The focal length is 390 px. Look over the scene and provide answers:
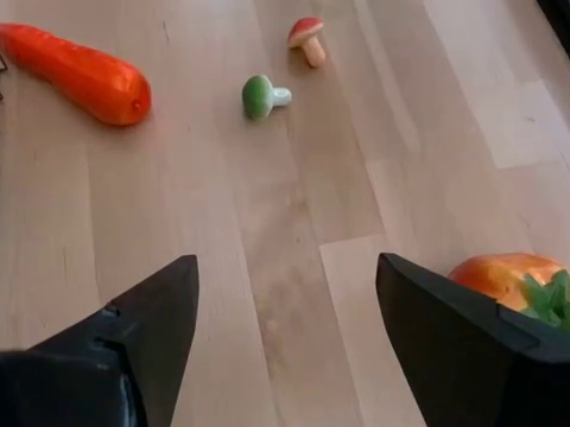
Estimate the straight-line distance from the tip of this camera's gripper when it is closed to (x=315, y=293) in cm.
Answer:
13.8

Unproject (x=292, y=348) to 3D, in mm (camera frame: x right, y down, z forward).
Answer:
(4, 80, 229)

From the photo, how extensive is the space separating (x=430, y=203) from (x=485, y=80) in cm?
12.5

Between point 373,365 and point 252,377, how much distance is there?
0.236 feet

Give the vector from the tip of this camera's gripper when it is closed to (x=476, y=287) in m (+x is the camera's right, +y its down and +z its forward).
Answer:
(0.099, 0.020, 0.099)

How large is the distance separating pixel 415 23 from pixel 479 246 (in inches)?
7.69

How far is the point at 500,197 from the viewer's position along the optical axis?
0.937ft

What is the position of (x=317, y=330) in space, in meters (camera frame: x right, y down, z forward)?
(0.019, 0.071, 0.235)

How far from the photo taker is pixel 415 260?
26.0cm

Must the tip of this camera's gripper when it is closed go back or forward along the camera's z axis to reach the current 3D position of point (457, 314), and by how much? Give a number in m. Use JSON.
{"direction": "back", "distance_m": 0.037}

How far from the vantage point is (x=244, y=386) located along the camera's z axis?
0.218 metres

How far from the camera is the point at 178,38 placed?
11.74 inches

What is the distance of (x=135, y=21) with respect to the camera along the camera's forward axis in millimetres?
299

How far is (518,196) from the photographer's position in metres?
0.288

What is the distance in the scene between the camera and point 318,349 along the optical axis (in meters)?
0.231

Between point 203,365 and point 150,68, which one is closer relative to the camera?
point 203,365

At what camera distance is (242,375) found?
220 mm

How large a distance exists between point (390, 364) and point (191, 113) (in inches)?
8.39

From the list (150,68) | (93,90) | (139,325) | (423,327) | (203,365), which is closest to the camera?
(139,325)

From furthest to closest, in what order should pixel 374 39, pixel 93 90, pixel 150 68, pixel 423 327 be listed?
pixel 374 39 → pixel 150 68 → pixel 93 90 → pixel 423 327

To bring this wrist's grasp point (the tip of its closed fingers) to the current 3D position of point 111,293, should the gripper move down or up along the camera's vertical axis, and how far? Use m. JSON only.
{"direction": "down", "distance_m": 0.031}

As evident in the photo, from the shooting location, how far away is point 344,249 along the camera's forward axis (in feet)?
0.839

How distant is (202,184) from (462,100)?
21.2 centimetres

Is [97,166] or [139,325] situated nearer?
[139,325]

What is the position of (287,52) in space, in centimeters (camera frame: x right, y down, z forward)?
(0.2, -12.8, 30.6)

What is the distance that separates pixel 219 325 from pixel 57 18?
0.275 m

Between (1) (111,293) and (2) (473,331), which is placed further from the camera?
(1) (111,293)
